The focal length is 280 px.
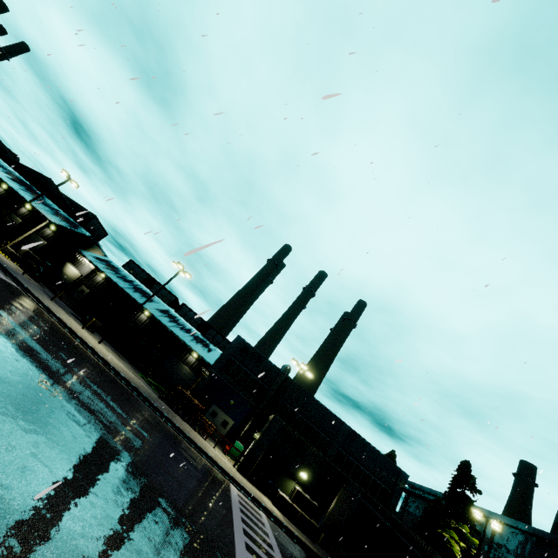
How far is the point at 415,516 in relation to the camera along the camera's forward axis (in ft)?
172

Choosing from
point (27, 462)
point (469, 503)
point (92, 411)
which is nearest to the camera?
point (27, 462)

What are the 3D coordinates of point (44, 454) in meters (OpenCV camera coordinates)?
(-4.87, 3.64, 5.78)

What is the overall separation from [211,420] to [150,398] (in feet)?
40.7

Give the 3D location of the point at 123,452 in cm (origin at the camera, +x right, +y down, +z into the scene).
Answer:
(-503, 559, 902)

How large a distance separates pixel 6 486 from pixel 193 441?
1621 cm

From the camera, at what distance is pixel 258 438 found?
76.1ft

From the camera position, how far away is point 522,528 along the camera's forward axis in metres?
35.6

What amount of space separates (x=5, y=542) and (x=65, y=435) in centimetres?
406

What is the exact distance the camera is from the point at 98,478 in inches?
258

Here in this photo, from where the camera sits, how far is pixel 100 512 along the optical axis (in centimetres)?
557

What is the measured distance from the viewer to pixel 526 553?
34.6 metres

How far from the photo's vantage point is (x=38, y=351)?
11.2 m

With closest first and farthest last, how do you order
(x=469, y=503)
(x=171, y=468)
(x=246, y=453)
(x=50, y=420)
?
1. (x=50, y=420)
2. (x=171, y=468)
3. (x=246, y=453)
4. (x=469, y=503)

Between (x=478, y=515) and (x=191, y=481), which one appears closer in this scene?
(x=191, y=481)

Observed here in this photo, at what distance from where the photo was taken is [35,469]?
520cm

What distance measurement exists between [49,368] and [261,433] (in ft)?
58.0

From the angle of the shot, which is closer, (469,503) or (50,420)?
(50,420)

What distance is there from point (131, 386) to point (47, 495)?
16182mm

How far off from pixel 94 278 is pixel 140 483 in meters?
41.8

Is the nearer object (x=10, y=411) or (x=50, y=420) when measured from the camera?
(x=10, y=411)

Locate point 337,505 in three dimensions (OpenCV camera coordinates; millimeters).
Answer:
(3678, 14141, 17438)

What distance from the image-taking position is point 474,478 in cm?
2755
